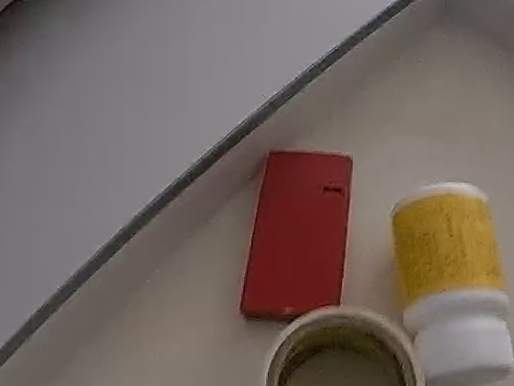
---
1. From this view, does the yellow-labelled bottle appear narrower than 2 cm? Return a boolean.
false
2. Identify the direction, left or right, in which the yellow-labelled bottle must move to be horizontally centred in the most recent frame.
left
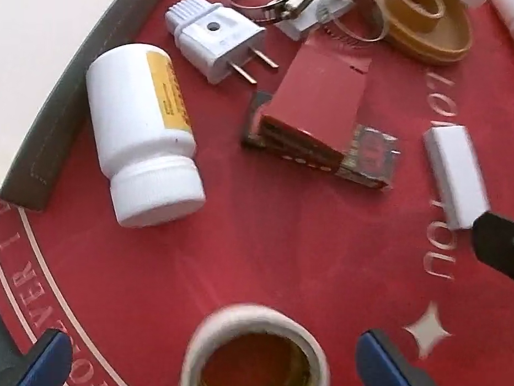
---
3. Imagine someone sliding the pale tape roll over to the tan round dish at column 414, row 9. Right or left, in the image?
right
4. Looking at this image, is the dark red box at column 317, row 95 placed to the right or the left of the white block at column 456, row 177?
left
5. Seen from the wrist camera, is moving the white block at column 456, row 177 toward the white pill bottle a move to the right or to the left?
left
